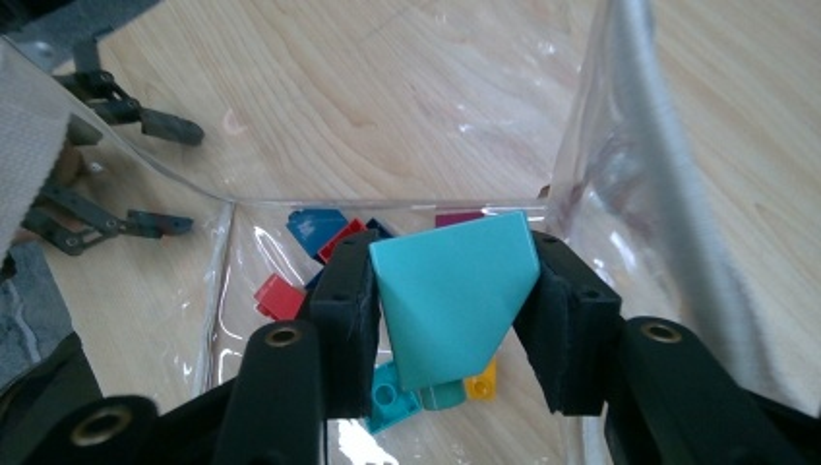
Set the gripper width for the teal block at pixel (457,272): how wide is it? Approximately 0.030 m.
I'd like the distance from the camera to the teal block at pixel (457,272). 0.084 m.
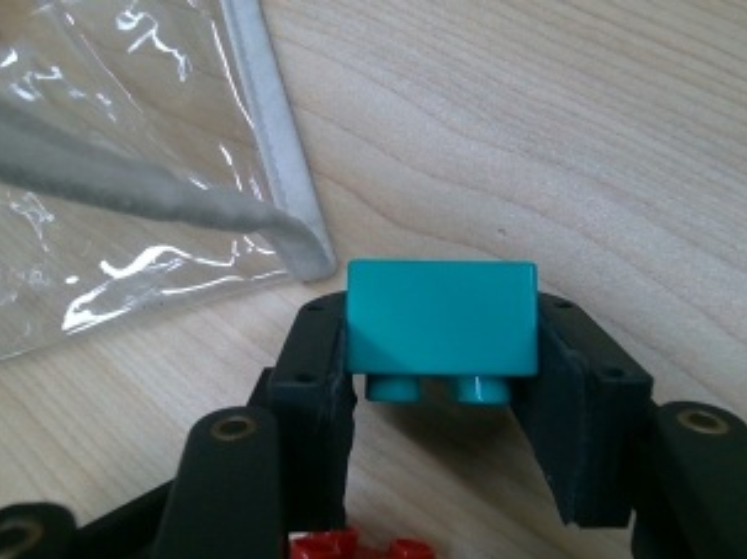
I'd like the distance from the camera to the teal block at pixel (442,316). 0.085 m.
